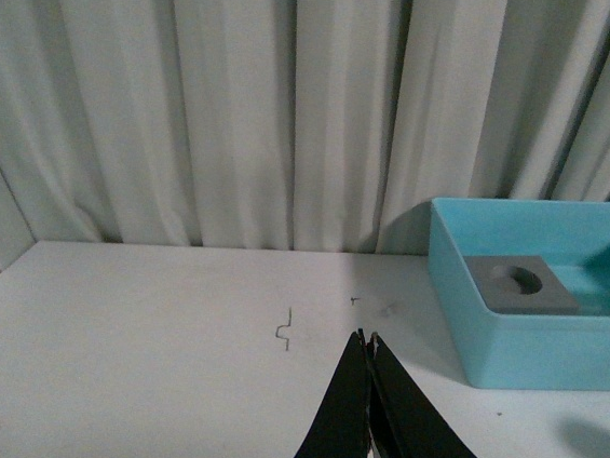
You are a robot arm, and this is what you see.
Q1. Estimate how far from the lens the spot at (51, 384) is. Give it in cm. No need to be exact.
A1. The depth is 44 cm.

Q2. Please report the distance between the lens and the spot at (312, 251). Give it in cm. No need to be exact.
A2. 64 cm, roughly.

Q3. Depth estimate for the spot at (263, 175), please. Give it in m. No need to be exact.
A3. 0.57 m.

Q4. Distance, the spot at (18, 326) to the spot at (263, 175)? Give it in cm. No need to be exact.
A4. Roughly 34 cm in a straight line.

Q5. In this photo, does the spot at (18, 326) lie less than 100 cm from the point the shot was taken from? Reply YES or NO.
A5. YES

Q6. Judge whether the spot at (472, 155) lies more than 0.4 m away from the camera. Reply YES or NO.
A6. YES

